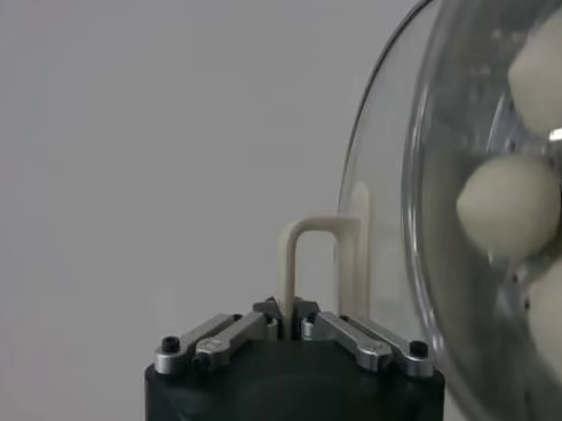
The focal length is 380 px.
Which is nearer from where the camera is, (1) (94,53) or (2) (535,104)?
(2) (535,104)

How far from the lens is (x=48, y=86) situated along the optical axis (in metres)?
0.488

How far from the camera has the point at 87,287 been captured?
0.489 meters

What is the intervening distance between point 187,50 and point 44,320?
41.0cm

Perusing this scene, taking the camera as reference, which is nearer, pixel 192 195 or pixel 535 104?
pixel 535 104

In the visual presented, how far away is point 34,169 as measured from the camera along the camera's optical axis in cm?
48.4

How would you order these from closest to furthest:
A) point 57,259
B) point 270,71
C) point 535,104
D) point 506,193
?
point 535,104
point 506,193
point 57,259
point 270,71

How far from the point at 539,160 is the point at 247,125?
1.165 feet

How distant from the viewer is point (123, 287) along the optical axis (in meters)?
0.496

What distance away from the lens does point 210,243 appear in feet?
1.700

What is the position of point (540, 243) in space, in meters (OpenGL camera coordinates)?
(0.183, -0.023, -0.271)

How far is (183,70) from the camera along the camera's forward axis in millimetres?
521

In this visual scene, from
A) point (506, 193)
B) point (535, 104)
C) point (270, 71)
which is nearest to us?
point (535, 104)

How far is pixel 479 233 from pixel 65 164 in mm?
487

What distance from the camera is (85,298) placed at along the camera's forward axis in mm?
488

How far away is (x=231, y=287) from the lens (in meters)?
0.518

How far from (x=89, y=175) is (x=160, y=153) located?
0.098m

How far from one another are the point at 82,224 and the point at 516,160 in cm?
48.7

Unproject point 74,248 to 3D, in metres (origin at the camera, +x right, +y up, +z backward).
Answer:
(-0.273, -0.051, -0.488)

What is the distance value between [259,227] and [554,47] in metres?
0.377

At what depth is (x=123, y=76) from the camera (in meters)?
0.504

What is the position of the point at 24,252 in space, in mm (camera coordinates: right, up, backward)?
(-334, -54, -476)
